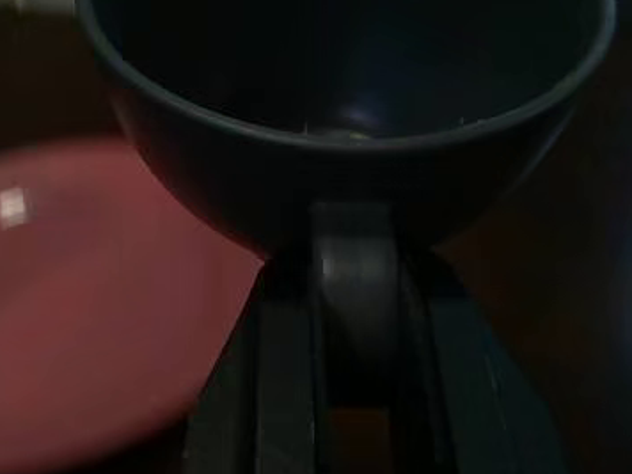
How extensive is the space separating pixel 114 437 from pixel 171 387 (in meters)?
0.03

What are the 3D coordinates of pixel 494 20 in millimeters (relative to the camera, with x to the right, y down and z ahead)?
(36, -44, 144)

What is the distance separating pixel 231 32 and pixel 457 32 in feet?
0.16

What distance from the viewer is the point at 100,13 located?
4.40 inches

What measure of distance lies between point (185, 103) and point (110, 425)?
0.576 feet

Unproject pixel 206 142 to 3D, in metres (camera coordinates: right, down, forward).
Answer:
(-0.015, -0.013, 0.096)

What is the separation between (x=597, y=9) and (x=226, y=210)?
0.218ft

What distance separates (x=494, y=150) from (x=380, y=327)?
0.03 m

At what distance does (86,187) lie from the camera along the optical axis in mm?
368

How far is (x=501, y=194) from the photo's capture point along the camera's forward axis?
4.42 inches

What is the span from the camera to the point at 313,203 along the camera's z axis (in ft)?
0.33

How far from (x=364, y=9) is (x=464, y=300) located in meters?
0.09

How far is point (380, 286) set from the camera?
93mm

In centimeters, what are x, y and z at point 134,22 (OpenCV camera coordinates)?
(-3.4, -4.0, 13.1)

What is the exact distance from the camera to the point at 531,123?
97 millimetres

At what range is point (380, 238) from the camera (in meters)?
0.10

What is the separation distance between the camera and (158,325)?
295 mm

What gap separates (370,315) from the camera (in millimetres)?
92
